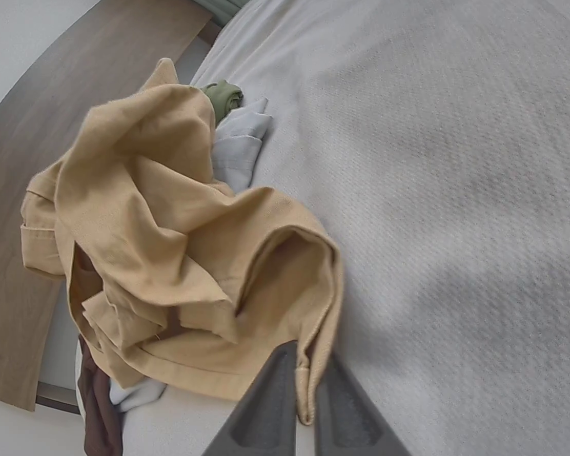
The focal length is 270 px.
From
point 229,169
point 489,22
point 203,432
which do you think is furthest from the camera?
point 229,169

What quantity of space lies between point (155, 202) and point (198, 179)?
0.04m

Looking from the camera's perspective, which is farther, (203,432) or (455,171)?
(203,432)

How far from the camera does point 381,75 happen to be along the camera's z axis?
0.12 metres

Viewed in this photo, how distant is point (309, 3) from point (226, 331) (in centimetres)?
36.0

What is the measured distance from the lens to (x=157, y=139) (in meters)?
0.14

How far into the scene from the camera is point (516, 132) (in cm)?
6.6

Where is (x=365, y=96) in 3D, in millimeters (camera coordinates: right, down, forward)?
(43, -71, 129)

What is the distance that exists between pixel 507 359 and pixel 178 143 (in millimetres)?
179

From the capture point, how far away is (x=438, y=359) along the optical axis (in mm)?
65

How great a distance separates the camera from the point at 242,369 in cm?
11.3

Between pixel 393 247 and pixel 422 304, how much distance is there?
2.3cm

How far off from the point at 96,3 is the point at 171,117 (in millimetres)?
1191

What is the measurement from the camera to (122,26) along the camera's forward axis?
0.70m

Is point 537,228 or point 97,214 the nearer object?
point 537,228

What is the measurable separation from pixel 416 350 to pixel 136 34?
1.13m

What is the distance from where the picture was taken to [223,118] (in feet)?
0.82

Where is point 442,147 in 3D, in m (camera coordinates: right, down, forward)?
(0.060, -0.030, 0.088)

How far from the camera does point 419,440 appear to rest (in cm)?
5.9

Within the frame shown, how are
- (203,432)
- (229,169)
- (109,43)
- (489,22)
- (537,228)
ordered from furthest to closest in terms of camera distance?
(109,43)
(229,169)
(203,432)
(489,22)
(537,228)

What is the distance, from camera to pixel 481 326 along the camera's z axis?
6.0cm

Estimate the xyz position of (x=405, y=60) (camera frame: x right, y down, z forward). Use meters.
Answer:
(0.063, -0.088, 0.115)

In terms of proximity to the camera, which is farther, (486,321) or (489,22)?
(489,22)
